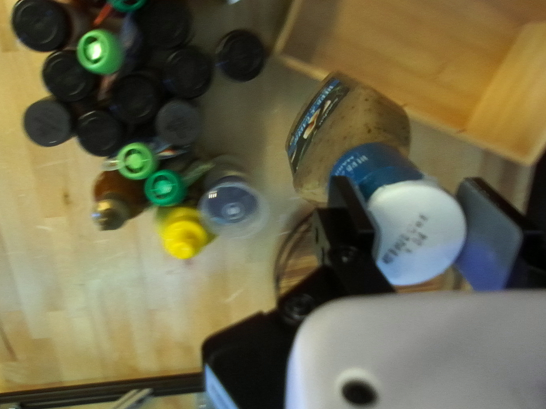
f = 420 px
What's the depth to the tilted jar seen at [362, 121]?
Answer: 22.6 centimetres
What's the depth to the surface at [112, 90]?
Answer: 36.0 centimetres
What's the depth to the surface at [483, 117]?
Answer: 49.8 centimetres
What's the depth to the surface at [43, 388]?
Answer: 60.0 centimetres
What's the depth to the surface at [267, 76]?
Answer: 47.4 centimetres
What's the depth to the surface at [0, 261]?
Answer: 51.7 centimetres
